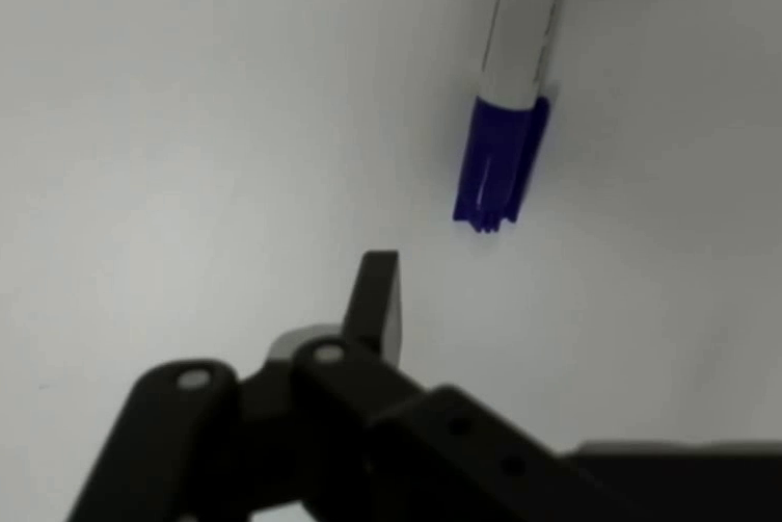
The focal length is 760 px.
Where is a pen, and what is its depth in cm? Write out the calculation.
Location: (526, 19)
Edge pixels: (493, 10), (557, 24)
Size in pixels = sqrt((557 - 493)^2 + (24 - 10)^2) = 66 px
Actual size: about 1.7 cm
Distance = focal length * actual size / size in pixels = 760 * 1.7 / 66 = 19.6 cm
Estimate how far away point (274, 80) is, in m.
0.208
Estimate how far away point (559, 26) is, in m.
0.201
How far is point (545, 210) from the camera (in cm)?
22.8
